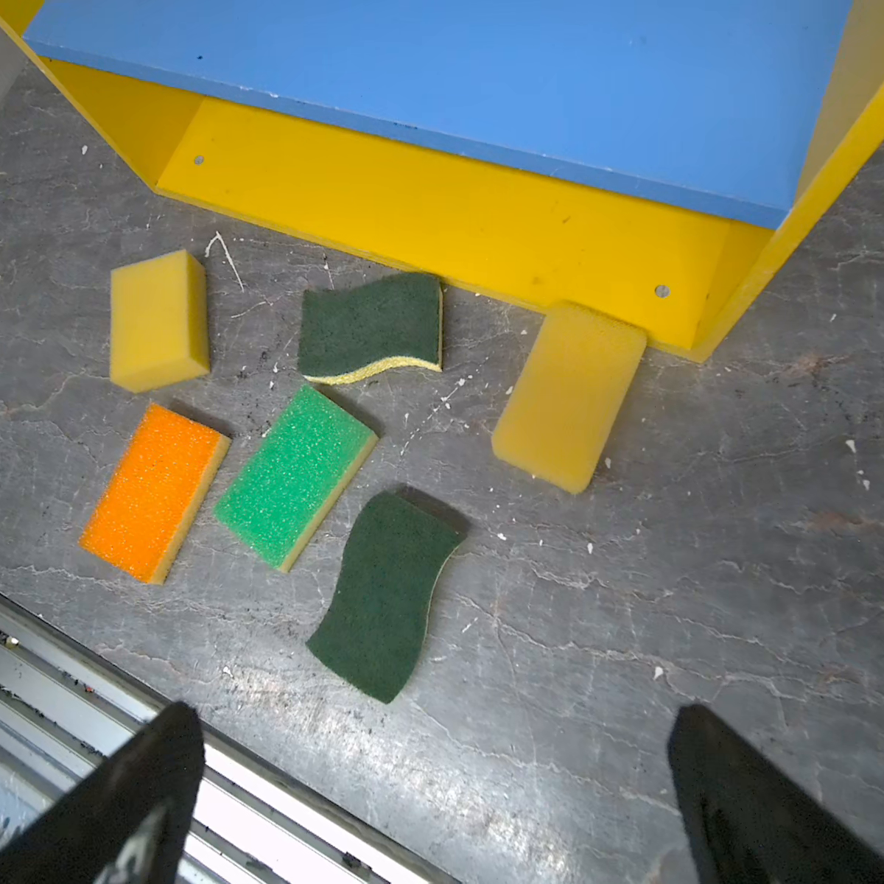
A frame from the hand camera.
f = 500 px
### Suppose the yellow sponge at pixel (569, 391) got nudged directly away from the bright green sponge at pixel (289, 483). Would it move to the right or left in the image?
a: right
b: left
a

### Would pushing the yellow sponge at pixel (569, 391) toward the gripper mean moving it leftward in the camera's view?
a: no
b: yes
b

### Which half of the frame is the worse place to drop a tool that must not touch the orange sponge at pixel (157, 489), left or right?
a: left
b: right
a

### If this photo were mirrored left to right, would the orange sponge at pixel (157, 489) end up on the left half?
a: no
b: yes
a

